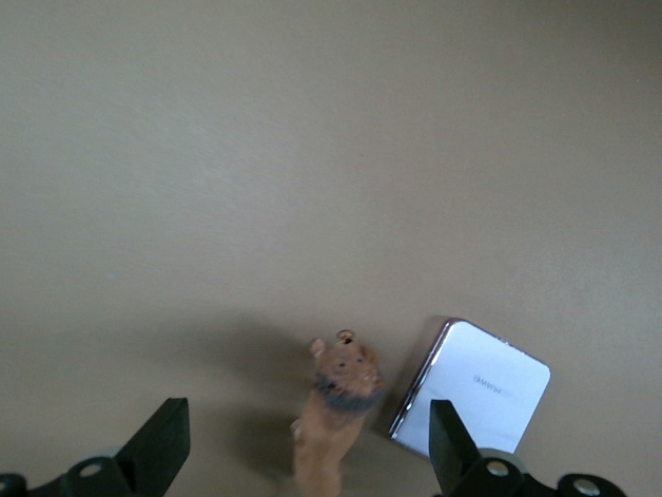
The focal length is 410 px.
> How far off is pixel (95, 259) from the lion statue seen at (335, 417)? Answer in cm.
16.3 centimeters
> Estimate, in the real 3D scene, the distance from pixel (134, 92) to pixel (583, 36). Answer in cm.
29.6 centimeters
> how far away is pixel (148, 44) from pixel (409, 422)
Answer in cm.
27.6 centimeters
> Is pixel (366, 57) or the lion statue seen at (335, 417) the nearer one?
the lion statue seen at (335, 417)
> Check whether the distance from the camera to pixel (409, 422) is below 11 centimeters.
no
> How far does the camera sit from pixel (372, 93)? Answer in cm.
25.9 centimeters
